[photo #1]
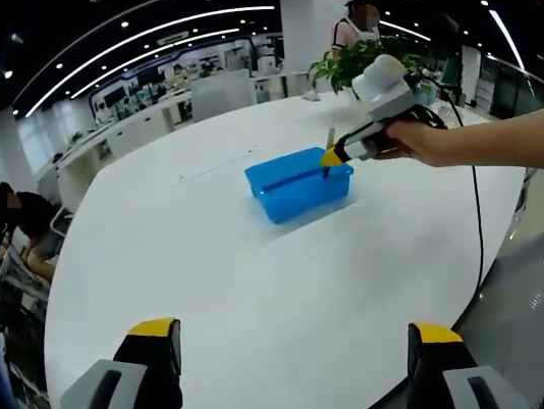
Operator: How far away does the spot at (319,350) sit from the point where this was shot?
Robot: About 7.6 in
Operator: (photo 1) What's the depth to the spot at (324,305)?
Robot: About 9.3 in
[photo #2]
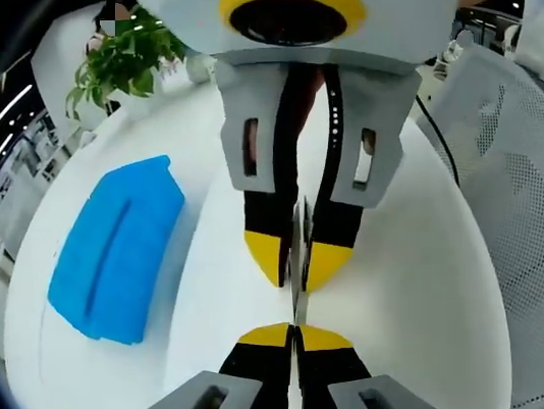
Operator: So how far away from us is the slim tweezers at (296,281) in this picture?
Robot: About 5.4 in
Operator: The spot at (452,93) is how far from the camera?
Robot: About 7.0 in
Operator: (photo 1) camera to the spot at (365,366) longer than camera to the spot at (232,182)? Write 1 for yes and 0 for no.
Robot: 0
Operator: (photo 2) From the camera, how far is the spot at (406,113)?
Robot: About 2.6 in
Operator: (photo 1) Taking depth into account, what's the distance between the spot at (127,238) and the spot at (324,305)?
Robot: About 16.4 in
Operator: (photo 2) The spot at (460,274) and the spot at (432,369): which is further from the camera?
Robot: The spot at (460,274)
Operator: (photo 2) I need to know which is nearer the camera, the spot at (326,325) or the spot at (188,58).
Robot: The spot at (326,325)
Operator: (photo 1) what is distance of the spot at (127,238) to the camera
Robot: About 15.5 in
